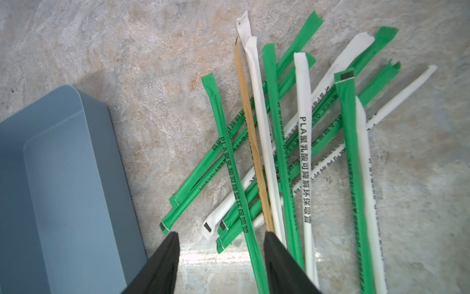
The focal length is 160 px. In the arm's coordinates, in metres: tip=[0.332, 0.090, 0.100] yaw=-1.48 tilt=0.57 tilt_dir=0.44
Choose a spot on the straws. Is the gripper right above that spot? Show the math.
Straws: at (303, 153)
Where the gripper would land: (241, 207)
Error right in the picture ≈ 0.057 m
Error up in the picture ≈ 0.050 m
Picture right, in the arm's axes = (cos(yaw), sin(yaw)) = (cos(-1.48), sin(-1.48)) = (0.091, -0.996)
Picture up, in the arm's axes = (-sin(yaw), cos(yaw)) = (0.996, 0.091)
Move = error right × picture right + error up × picture up = 0.057 × (0.091, -0.996) + 0.050 × (0.996, 0.091) = (0.055, -0.052) m
Goal = tip + move = (0.332, 0.090) + (0.055, -0.052) = (0.387, 0.038) m
Distance to move = √(0.055² + (-0.052)²) = 0.076 m
Lined up (within 0.02 m)? 0.076 ≥ 0.02, so no
